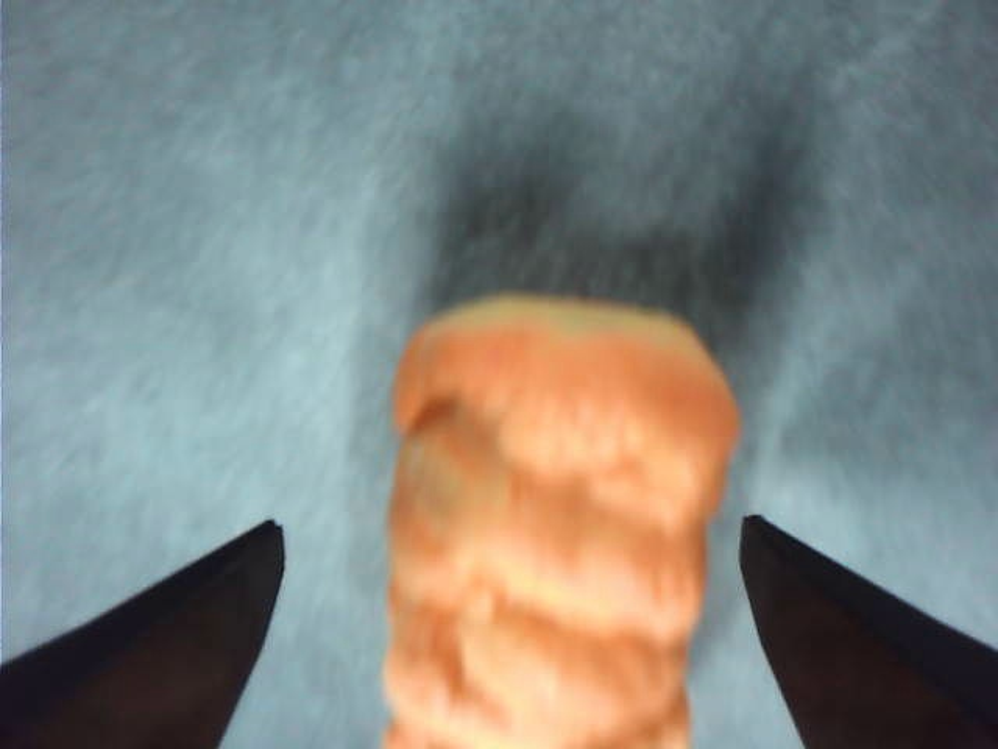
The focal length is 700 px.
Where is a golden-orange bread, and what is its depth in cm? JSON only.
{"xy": [569, 428], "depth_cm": 10.2}
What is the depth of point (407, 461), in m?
0.115
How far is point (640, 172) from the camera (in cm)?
12.5
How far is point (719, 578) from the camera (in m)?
0.147
